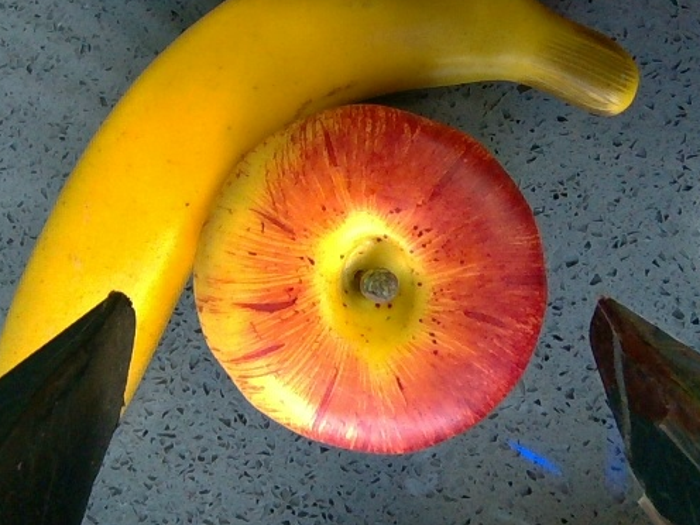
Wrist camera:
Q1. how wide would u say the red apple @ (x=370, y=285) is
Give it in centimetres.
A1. About 6.3 centimetres.

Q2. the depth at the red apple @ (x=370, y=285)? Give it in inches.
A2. About 3.9 inches.

